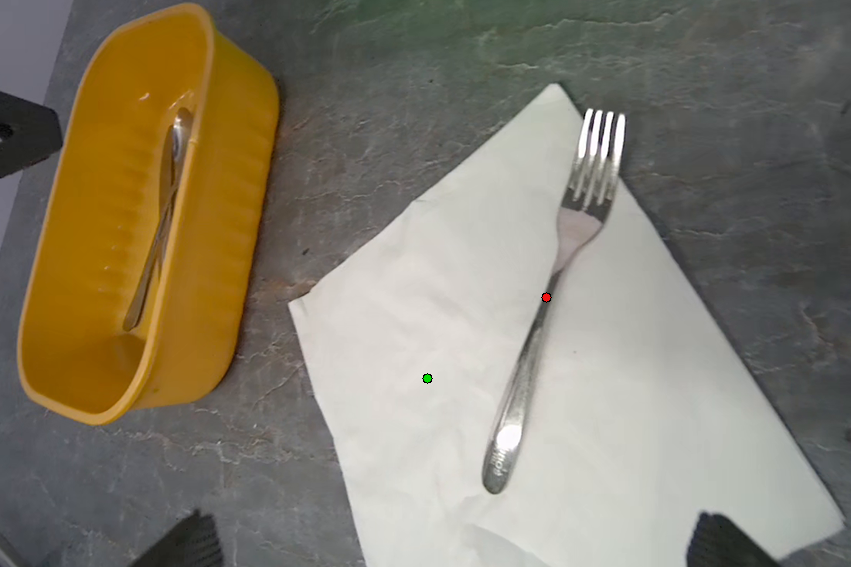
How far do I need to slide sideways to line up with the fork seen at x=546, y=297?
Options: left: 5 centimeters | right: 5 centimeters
right: 5 centimeters
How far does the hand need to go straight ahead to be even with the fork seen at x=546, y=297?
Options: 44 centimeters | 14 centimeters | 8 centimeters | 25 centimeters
14 centimeters
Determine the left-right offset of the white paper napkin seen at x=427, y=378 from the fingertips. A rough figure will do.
Left: 1 centimeter
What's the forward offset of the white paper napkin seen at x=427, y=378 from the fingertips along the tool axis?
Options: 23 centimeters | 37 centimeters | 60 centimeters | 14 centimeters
14 centimeters
